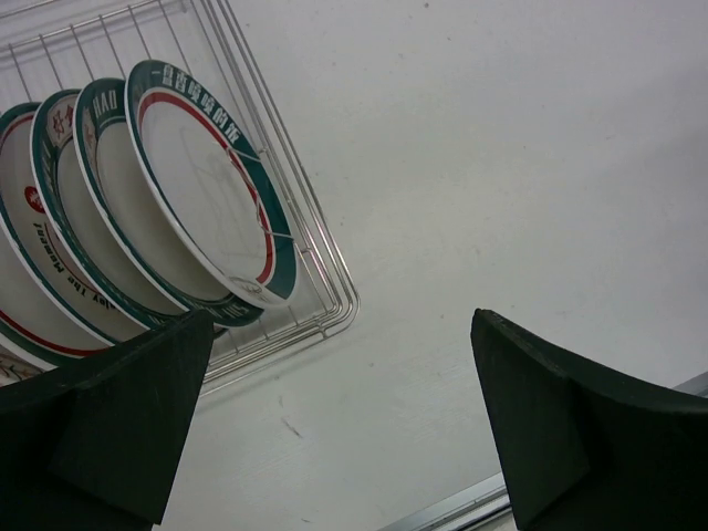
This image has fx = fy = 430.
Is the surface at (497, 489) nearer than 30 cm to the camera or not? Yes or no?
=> No.
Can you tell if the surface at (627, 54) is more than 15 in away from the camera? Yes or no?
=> Yes.
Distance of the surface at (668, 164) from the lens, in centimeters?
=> Around 47.3 cm.
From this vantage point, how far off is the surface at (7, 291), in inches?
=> Around 9.8 in.
